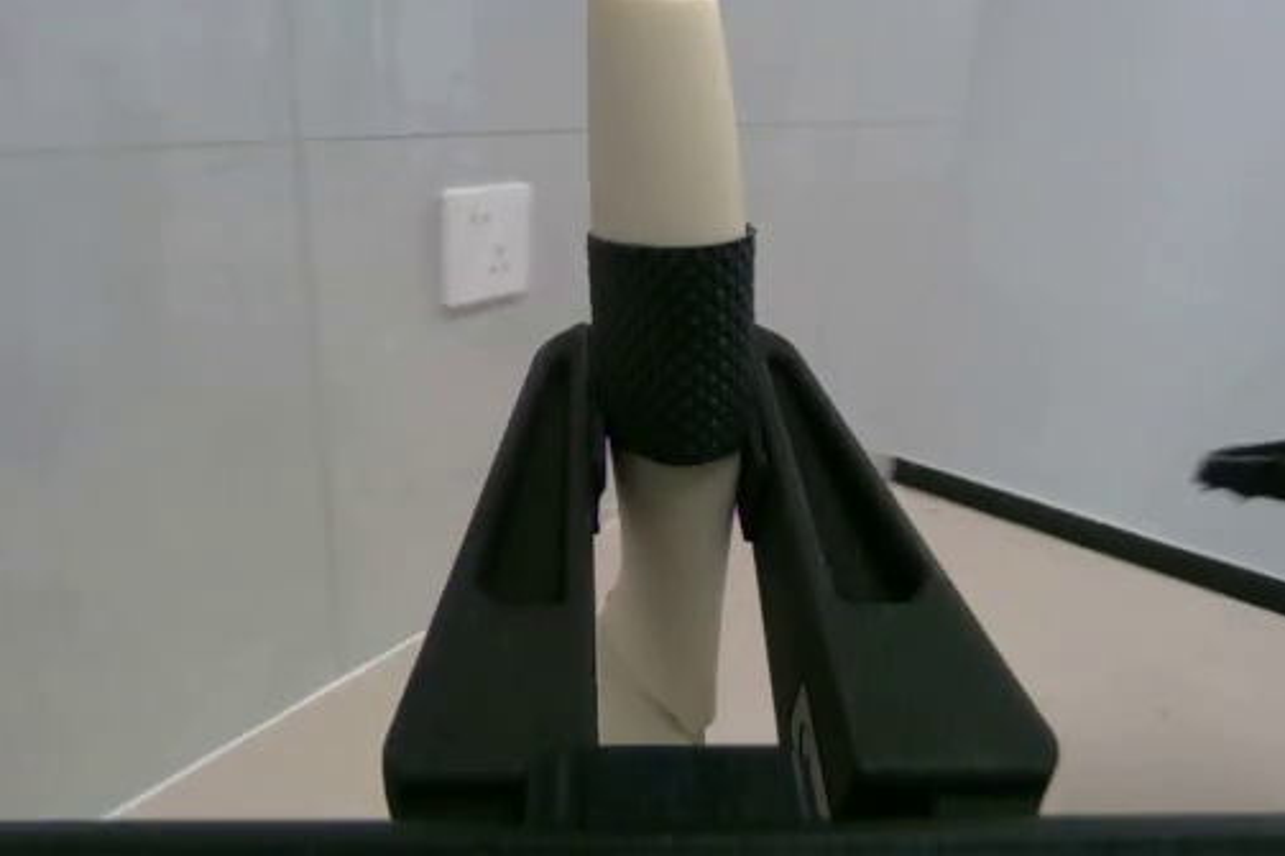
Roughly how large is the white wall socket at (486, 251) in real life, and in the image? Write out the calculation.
True size ≈ 8.4 cm
Edge pixels: (486, 185), (486, 302)
Size in pixels = 302 - 185 = 117 px
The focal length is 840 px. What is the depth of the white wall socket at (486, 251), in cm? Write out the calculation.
Distance = focal length × true size / size in pixels = 840 × 8.4 / 117 = 60.3 cm
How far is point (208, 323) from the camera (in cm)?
47.0
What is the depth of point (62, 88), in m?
0.375
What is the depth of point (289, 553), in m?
0.558
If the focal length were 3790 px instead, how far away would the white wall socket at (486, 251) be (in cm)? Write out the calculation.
Distance = focal length × true size / size in pixels = 3790 × 8.4 / 117 = 272.1 cm
